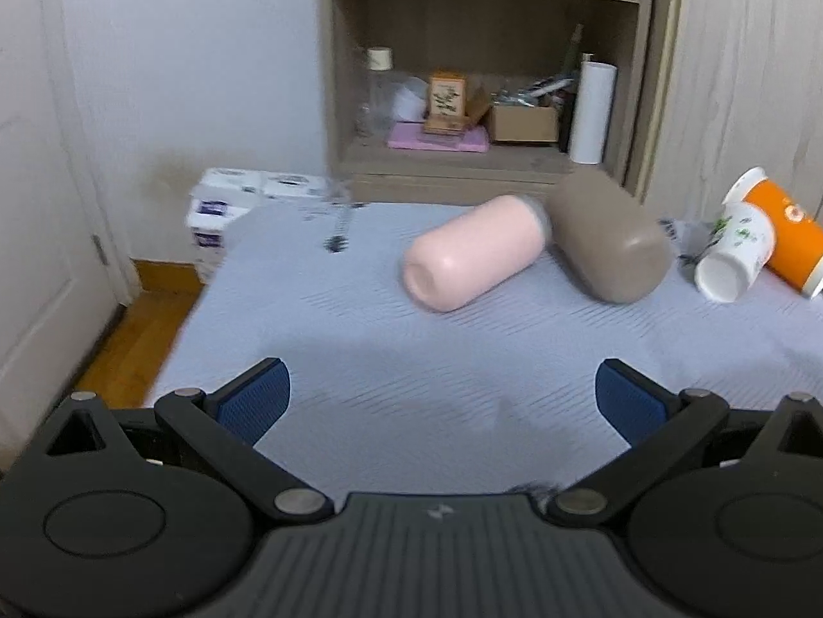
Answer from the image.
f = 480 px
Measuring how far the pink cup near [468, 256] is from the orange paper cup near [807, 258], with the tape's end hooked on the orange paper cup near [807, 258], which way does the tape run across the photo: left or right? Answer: left
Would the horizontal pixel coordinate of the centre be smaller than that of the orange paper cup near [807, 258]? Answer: yes
